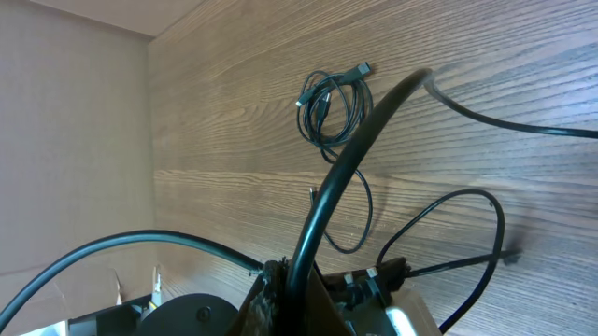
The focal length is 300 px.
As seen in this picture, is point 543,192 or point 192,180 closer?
point 543,192

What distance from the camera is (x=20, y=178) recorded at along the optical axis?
68.2cm

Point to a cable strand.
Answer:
(350, 160)

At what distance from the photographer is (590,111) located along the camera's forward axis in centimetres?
24.7

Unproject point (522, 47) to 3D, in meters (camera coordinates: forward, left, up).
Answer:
(0.275, -0.208, 0.109)

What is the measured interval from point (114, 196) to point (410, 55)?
82.3 centimetres

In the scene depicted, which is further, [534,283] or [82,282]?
[82,282]

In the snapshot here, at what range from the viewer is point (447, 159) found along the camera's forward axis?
32.7cm

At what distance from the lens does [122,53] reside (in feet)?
2.731

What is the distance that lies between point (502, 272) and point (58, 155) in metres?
0.906

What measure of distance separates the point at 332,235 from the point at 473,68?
0.275m

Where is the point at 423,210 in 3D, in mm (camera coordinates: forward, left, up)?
(348, -146, -51)

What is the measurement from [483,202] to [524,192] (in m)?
0.036

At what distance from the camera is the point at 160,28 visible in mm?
795

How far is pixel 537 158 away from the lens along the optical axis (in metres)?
0.272

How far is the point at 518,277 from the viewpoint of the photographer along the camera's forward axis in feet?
0.941

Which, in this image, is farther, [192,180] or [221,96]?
[192,180]

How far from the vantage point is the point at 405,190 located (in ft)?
1.186
